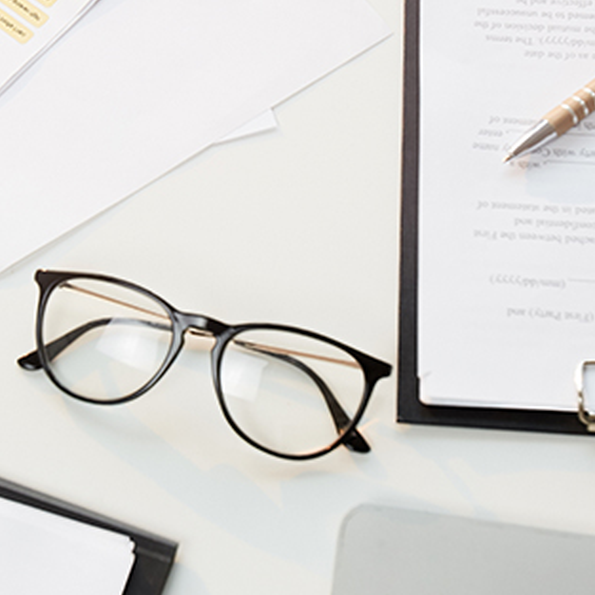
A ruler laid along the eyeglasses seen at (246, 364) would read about 5.5 inches.
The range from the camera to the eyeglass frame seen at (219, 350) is 26.5 inches.
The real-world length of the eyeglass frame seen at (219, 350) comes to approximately 5.6 inches.
